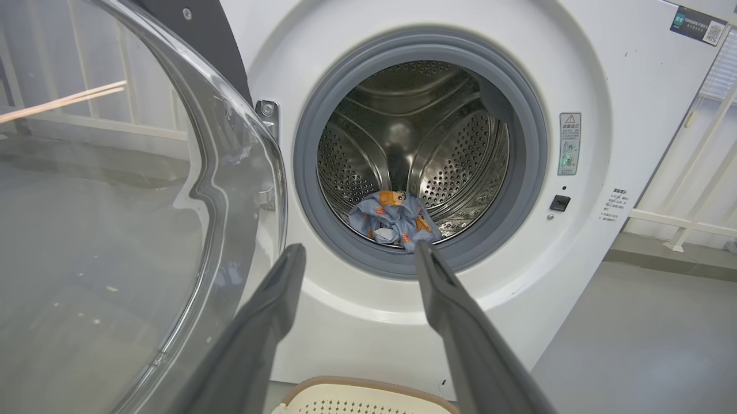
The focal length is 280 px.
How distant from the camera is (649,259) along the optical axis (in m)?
1.095

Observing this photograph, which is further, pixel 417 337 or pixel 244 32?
pixel 417 337

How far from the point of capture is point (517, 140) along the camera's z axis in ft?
1.176

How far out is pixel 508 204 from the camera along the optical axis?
0.381 m

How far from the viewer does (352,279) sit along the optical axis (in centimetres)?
43.0

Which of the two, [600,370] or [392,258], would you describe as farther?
[600,370]

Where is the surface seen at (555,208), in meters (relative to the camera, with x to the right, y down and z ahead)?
(0.253, 0.014, 0.370)

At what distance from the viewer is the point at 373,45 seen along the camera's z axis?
0.297m

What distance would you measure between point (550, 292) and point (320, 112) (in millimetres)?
410

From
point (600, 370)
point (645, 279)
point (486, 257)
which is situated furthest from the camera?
point (645, 279)

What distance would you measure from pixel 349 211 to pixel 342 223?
0.066 m

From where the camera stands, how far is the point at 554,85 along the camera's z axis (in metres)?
0.308

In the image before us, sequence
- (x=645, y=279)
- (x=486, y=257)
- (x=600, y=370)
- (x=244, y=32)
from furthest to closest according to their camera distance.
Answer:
(x=645, y=279)
(x=600, y=370)
(x=486, y=257)
(x=244, y=32)

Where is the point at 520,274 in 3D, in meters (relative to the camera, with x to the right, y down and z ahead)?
(0.227, 0.113, 0.409)

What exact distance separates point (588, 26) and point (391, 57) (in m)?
0.201

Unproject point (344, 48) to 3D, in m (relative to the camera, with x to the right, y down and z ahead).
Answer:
(-0.023, -0.160, 0.298)

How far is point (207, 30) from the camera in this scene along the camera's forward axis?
0.647ft

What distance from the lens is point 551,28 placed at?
283 mm

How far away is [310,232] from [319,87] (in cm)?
19.2

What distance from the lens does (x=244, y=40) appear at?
279 mm

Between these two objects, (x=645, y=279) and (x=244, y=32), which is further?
(x=645, y=279)

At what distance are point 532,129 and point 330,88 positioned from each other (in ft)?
0.788

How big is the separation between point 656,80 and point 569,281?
0.898 feet
